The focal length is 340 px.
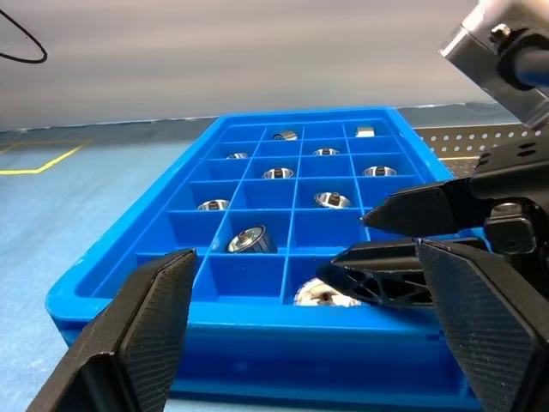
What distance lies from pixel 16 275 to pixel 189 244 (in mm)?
153

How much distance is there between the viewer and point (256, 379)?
0.16 m

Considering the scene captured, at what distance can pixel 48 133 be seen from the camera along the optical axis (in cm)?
68.1

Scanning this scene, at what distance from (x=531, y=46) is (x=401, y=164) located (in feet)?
0.64

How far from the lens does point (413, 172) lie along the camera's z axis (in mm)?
286

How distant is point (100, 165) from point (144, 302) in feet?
1.63

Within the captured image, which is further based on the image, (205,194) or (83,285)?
(205,194)

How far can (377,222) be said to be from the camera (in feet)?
0.66

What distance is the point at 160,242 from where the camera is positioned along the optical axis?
254 mm

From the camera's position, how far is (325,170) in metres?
0.35

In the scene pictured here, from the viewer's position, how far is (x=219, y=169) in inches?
14.12

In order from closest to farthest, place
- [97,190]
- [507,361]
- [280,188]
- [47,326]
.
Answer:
[507,361] < [47,326] < [280,188] < [97,190]

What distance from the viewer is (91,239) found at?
325 mm

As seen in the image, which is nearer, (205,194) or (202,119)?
(205,194)

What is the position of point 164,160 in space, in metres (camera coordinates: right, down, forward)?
(-0.164, -0.068, 0.492)

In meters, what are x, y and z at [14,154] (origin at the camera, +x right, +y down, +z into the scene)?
(-0.459, -0.093, 0.581)

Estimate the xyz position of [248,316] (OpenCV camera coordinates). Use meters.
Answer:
(-0.012, 0.046, 0.143)

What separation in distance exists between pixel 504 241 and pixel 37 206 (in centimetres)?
46.2

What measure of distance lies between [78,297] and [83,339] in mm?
119

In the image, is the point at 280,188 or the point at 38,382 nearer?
the point at 38,382

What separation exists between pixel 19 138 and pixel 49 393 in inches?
31.36

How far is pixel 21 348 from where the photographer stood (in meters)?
0.21

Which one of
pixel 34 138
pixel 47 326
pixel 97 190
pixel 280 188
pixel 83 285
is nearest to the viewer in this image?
pixel 83 285
